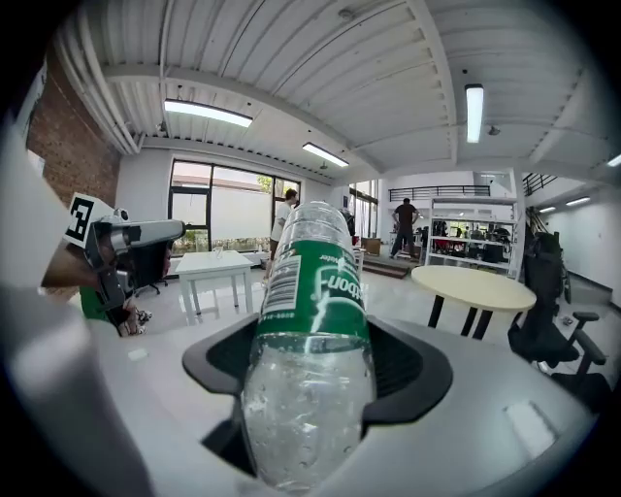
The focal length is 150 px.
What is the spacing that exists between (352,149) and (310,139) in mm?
872

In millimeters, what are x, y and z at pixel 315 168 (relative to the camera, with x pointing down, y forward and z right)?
(-2257, 4035, 36)

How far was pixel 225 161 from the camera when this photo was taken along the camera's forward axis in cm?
268.5

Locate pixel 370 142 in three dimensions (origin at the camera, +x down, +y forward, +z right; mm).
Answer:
(-2008, 2417, 1089)

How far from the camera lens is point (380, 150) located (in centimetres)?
270.7

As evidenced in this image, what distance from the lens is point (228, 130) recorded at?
2001 mm

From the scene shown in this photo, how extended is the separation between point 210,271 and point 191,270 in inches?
4.96

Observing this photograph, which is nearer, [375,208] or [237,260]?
[237,260]

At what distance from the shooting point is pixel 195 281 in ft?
7.207

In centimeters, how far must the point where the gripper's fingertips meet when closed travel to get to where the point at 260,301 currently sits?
207.2

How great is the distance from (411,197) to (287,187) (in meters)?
5.358

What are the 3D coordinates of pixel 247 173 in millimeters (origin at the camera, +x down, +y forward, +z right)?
(-1820, 3319, -1703)

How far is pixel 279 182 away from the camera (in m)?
3.990

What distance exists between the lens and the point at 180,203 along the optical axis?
236.9 cm

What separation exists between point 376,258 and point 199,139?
512.0cm

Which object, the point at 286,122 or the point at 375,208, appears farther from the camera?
the point at 375,208

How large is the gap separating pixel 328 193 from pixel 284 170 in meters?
1.848

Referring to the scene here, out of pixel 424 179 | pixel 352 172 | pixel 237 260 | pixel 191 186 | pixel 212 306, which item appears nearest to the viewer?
pixel 237 260

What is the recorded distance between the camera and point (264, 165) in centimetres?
328.1

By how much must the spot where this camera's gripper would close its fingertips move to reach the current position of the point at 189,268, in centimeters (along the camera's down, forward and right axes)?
(11.2, 71.0, -85.2)

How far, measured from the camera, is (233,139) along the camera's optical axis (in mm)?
2304

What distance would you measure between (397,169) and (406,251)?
229.6 centimetres

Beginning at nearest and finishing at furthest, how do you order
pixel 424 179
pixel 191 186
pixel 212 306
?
pixel 212 306, pixel 191 186, pixel 424 179

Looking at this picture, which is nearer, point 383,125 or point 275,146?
point 383,125

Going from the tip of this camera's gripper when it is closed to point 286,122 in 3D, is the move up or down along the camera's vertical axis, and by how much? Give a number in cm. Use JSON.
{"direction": "up", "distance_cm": 207.6}

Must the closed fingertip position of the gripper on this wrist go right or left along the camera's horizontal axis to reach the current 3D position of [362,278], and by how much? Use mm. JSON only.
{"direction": "right", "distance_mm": 1059}

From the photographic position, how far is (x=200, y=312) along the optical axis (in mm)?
1358
